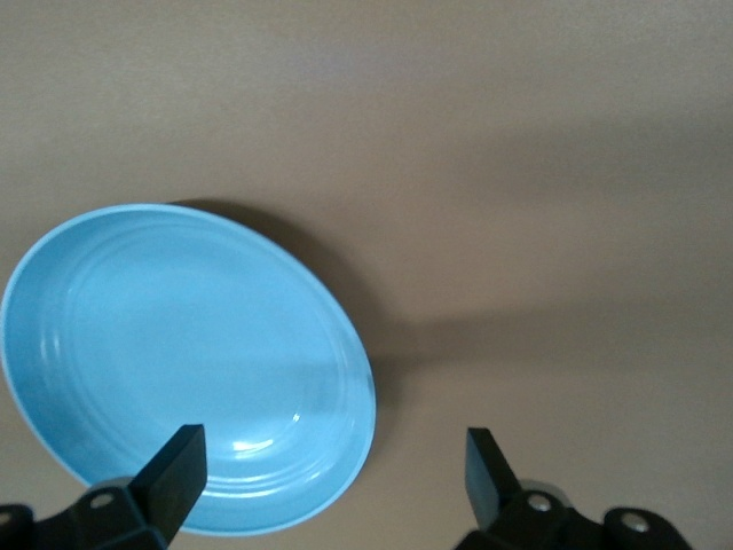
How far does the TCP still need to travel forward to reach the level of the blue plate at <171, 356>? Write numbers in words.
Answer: Eight centimetres
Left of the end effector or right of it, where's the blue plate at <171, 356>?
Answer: Left
